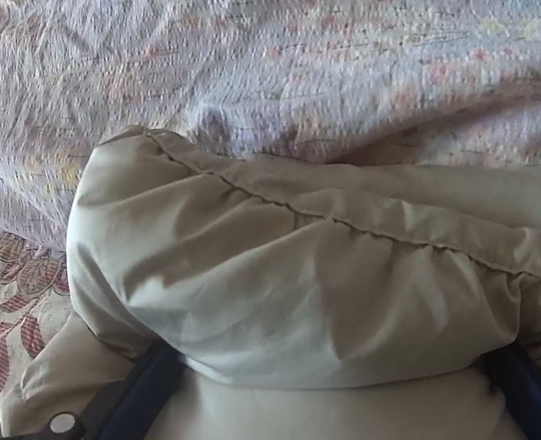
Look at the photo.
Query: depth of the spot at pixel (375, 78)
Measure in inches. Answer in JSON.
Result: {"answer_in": 4.1}
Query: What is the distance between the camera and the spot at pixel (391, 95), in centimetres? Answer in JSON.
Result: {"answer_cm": 10.1}
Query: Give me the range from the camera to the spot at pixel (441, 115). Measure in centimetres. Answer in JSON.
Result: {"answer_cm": 9.9}
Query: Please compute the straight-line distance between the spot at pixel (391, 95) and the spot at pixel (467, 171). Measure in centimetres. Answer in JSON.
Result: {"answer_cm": 3.2}
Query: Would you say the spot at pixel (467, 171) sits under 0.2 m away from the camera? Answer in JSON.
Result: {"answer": true}
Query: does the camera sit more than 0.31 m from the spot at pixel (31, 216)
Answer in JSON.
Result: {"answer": false}
